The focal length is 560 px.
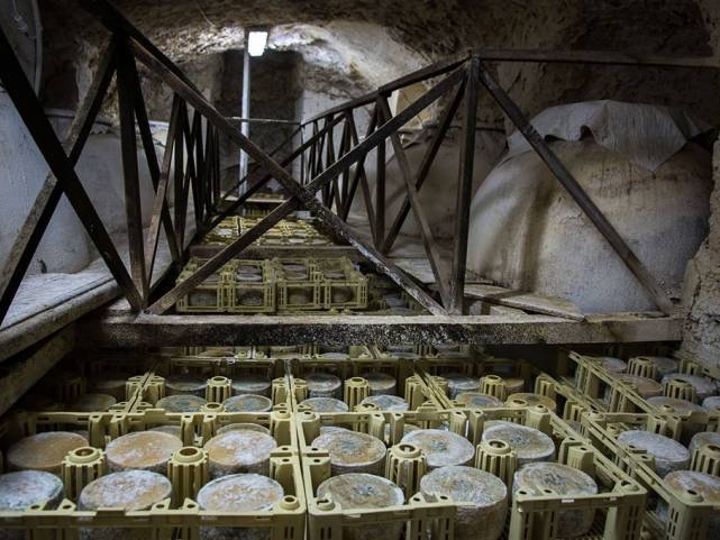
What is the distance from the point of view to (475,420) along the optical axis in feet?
7.68

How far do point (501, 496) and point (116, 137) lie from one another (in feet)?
23.1

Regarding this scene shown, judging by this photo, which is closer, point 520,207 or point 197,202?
point 520,207

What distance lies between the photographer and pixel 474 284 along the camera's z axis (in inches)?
160

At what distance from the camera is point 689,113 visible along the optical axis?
4.17 meters

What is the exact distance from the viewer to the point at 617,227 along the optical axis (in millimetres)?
3750

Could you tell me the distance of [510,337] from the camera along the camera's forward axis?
313 centimetres

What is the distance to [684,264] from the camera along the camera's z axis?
12.5 feet

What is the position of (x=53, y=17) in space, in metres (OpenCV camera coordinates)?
(-3.51, -2.89, 6.42)

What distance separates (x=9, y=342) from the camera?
197 centimetres

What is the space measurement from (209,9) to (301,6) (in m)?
1.42

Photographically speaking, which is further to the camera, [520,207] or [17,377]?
[520,207]

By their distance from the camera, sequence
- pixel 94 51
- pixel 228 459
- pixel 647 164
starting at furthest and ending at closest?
pixel 94 51 → pixel 647 164 → pixel 228 459

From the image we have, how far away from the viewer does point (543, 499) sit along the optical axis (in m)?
1.74

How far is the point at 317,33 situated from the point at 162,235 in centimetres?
829

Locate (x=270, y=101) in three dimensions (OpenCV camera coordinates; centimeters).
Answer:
(-273, -512, 1703)

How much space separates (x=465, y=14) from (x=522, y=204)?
3457 millimetres

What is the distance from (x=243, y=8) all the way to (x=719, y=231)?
792 centimetres

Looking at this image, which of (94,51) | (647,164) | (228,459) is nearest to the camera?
(228,459)

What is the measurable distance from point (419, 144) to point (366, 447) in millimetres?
6195

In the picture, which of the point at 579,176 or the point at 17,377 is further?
the point at 579,176

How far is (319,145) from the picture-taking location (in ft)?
27.3

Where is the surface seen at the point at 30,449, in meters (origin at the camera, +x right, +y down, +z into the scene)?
(-1.20, 0.66, 2.04)
